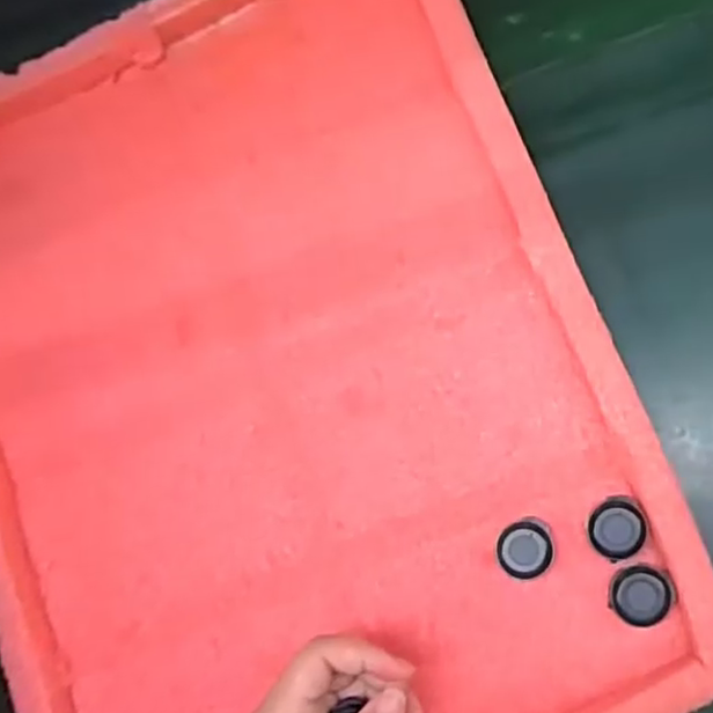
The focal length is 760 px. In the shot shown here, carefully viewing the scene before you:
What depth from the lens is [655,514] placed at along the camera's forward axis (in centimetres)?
35.1

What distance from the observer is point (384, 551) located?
40.2cm

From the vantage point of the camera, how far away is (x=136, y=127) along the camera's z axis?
1.590ft

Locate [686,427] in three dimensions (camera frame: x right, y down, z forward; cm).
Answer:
(17.6, 3.8, 38.5)

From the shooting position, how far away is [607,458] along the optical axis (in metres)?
0.37

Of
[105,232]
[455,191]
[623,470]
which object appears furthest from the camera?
[105,232]

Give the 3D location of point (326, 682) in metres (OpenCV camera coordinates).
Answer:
(-0.013, 0.148, 0.343)

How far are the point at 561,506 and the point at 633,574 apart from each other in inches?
1.91

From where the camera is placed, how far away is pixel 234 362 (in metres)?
0.45

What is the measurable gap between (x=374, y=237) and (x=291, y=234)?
48 millimetres

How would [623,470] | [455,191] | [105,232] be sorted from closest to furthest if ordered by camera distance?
[623,470], [455,191], [105,232]

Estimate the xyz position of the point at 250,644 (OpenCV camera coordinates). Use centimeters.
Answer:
(-5.6, 15.6, 41.6)

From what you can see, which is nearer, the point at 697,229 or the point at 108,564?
the point at 697,229

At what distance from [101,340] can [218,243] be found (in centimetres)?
9.0

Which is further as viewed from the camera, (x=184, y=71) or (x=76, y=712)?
(x=184, y=71)

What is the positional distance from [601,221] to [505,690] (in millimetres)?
254

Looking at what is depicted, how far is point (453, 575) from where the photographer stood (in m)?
0.39

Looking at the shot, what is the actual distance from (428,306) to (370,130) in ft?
0.35

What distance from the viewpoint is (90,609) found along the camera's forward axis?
445 millimetres

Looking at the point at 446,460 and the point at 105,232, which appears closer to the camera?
the point at 446,460

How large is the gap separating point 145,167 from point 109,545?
222 millimetres

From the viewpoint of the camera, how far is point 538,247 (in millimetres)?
391

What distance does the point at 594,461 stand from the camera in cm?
37.6
